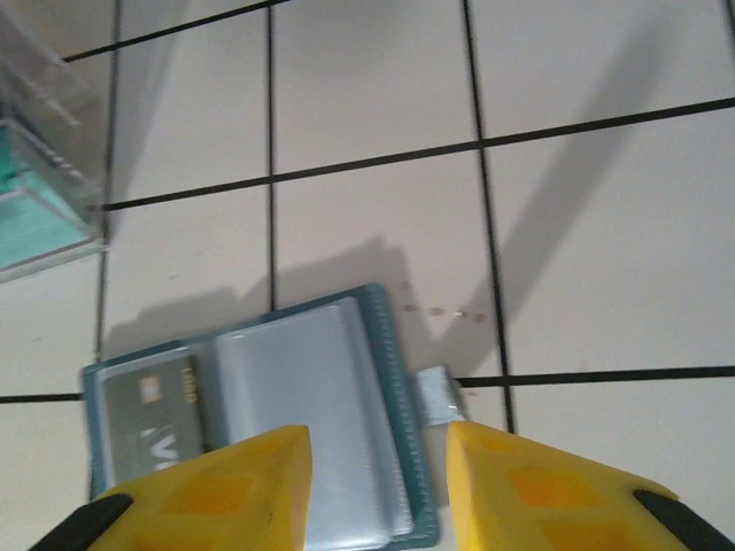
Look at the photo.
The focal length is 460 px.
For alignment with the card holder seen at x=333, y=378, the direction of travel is left.
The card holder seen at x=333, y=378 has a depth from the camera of 188 mm.
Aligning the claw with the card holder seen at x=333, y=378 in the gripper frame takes 16 mm left and 48 mm down.
